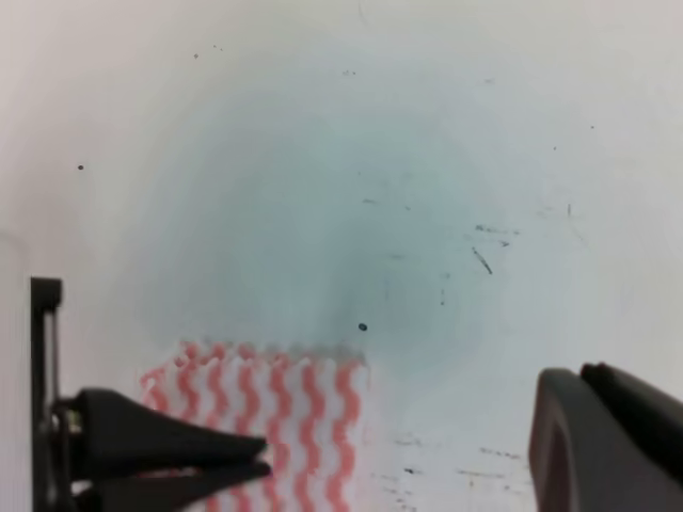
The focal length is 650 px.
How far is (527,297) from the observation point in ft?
0.91

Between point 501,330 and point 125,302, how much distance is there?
173mm

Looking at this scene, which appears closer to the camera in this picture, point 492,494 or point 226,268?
point 492,494

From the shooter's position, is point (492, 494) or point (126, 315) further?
point (126, 315)

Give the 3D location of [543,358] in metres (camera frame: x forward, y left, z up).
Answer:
(0.271, -0.089, -0.035)

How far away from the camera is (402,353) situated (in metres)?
0.28

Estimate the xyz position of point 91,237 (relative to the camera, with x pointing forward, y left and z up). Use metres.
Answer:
(0.319, 0.116, 0.019)

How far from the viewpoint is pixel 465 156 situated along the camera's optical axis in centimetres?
29.5

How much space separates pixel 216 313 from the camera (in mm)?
300

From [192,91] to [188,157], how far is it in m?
0.04

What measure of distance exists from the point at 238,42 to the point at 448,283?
16.0cm

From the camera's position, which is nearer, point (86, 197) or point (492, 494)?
point (492, 494)

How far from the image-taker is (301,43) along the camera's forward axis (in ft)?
1.05

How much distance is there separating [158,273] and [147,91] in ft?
0.31

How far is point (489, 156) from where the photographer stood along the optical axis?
0.29 meters

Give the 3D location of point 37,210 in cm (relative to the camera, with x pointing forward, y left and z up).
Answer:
(32.7, 14.6, 3.2)

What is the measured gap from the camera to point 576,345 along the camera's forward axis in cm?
27.0

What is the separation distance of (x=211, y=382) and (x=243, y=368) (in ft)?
0.05

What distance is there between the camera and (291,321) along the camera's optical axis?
293mm

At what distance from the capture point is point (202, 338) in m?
0.30

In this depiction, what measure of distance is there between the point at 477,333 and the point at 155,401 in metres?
0.15
